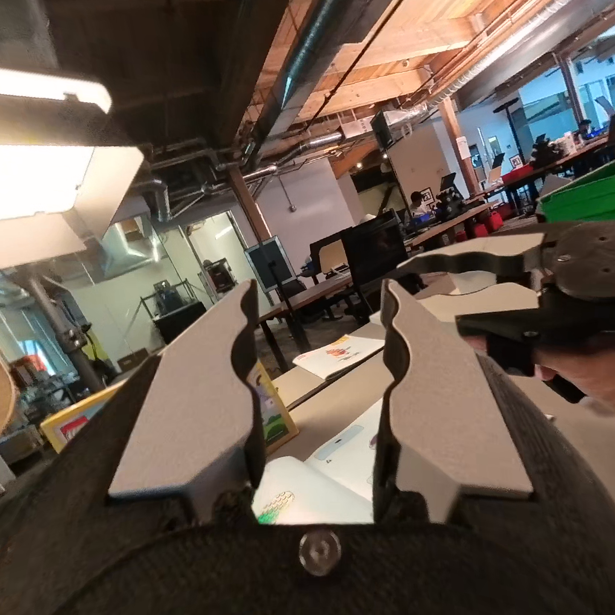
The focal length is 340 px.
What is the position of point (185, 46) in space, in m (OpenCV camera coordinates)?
(-1.238, -2.698, 3.718)

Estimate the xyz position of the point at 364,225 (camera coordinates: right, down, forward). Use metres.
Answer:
(0.384, -0.530, 2.239)

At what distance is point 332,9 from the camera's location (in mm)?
2834

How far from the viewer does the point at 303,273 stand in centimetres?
466.6

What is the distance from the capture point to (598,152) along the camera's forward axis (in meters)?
3.902

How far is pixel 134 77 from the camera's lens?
146.39 inches

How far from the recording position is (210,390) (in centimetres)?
8.2

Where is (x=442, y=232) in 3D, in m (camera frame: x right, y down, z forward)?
(1.219, -0.666, 3.031)

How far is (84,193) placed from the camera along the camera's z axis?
1.953ft

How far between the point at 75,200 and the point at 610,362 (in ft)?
2.450

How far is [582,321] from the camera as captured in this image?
0.508 ft

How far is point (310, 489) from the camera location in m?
0.251

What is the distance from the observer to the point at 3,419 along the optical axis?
0.954ft

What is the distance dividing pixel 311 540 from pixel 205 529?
0.016 m
